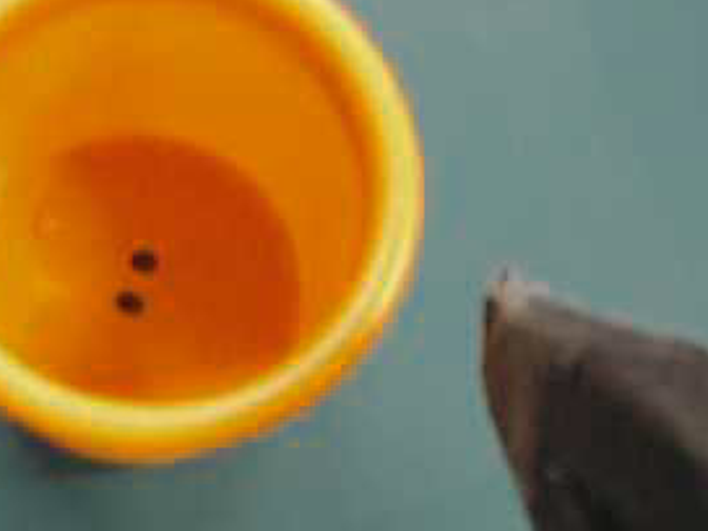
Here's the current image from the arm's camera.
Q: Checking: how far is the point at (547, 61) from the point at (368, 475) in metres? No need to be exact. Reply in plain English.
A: Straight-line distance, the point at (547, 61) to the point at (368, 475): 0.07 metres.
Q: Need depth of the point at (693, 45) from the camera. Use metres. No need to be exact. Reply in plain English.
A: From where the picture was taken, the point at (693, 45) is about 0.26 metres away.
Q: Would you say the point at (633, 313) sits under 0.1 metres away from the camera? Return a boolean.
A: False
